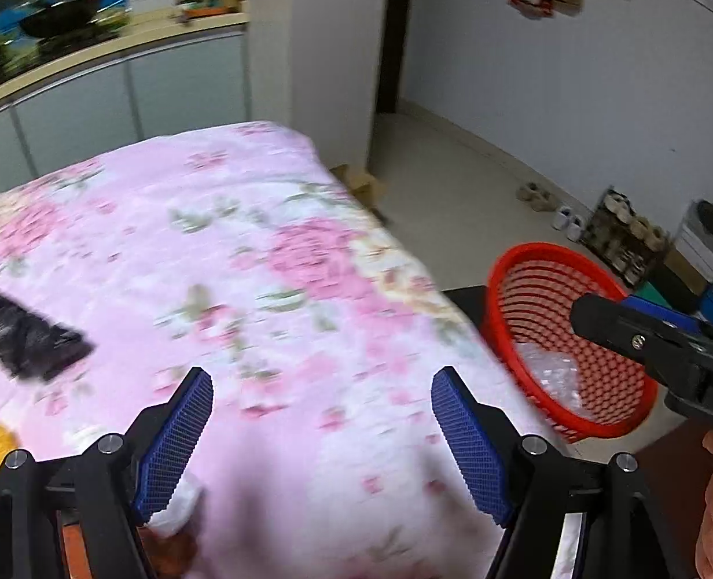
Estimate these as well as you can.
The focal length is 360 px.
In terms of distance from the camera, by what margin does the floral bedspread seen at (263, 258) exceed the black wrapper seen at (31, 342) in centimetres? 10.2 cm.
Between the floral tabletop seen at (205, 258) and the spot at pixel (438, 60), which is nearer the lens? The floral tabletop seen at (205, 258).
Quick one: the spot at pixel (330, 139) or the spot at pixel (96, 203), which is farther out from the camera? The spot at pixel (330, 139).
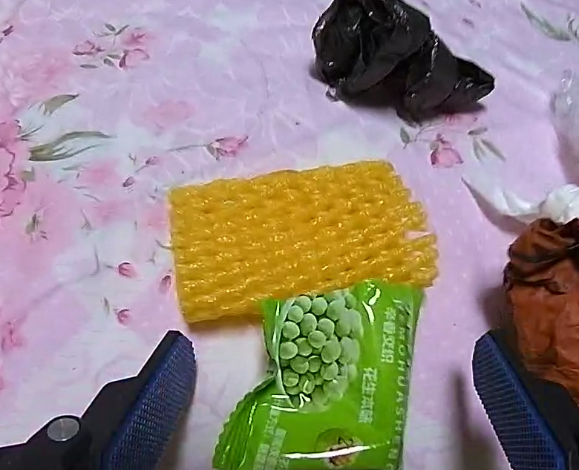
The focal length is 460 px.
In terms of distance from the camera, by what margin does the spot at pixel (398, 247) exceed the green pea snack wrapper seen at (328, 387) in centimetres? 3.0 cm.
Between the white tissue seen at (569, 202) and the black bag seen at (395, 57), which is nearer the lens? The white tissue.
Quick one: the spot at pixel (422, 56) or the spot at pixel (390, 413), which is farther out from the camera? The spot at pixel (422, 56).
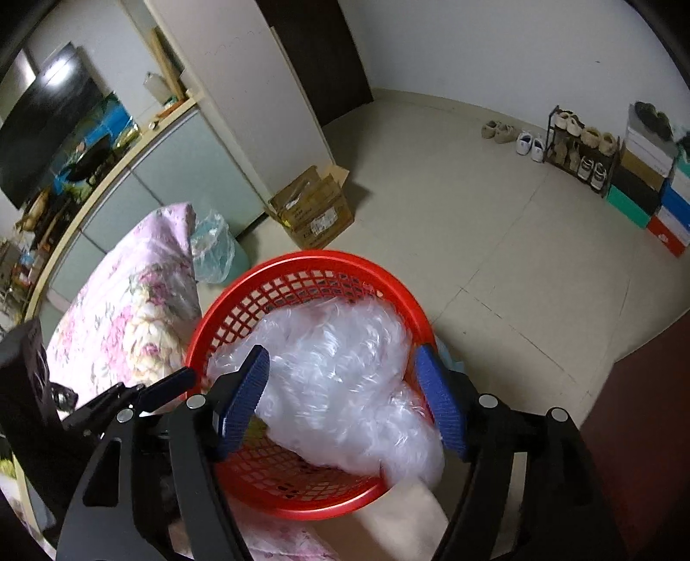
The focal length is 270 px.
In terms of distance from the camera, by what margin does the spot at pixel (373, 166) exceed the spot at pixel (451, 253) in centimetres? 40.9 cm.
Between the spot at pixel (479, 417) and the spot at pixel (259, 190), which is nearer the lens? The spot at pixel (479, 417).
Quick one: the spot at pixel (208, 118) or the spot at pixel (501, 199), which is farther out from the camera? The spot at pixel (501, 199).
